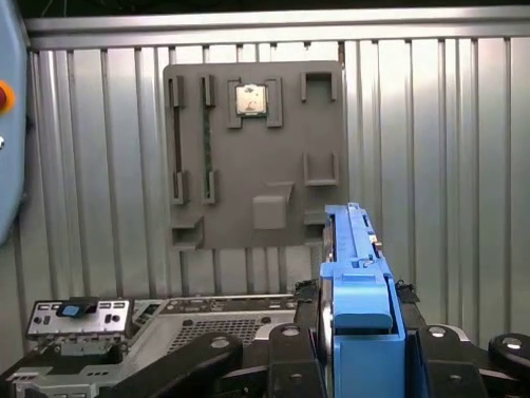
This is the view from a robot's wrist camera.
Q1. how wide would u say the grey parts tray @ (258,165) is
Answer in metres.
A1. 0.204

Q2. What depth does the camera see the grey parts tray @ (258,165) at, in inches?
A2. 19.3

